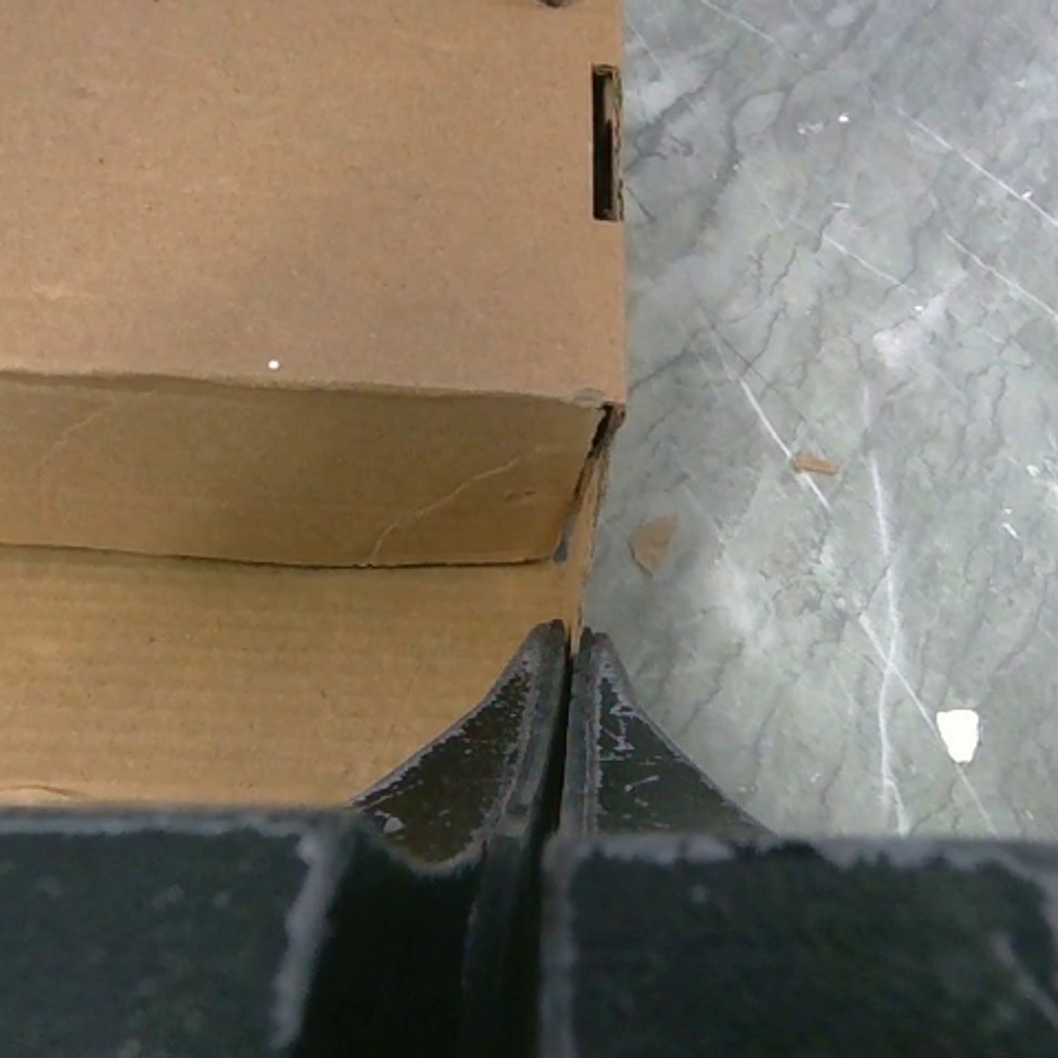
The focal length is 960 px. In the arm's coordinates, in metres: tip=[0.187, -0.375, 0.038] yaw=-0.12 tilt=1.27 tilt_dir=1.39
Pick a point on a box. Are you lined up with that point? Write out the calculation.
Box: pixel (155, 270)
Where the gripper would land if lowered vertically: (560, 677)
Offset right in the image ≈ -0.062 m
Offset up in the image ≈ 0.039 m
Image right, in the arm's axes = (cos(yaw), sin(yaw)) = (cos(-0.12), sin(-0.12)) = (0.993, -0.120)
Image up, in the arm's axes = (-sin(yaw), cos(yaw)) = (0.120, 0.993)
Move = offset right × image right + offset up × image up = -0.062 × (0.993, -0.120) + 0.039 × (0.120, 0.993) = (-0.057, 0.046) m
Target = tip + move = (0.187, -0.375) + (-0.057, 0.046) = (0.130, -0.329) m
Length of the move = √((-0.057)² + 0.046²) = 0.073 m
Lined up (within 0.02 m)? 0.073 ≥ 0.02, so no
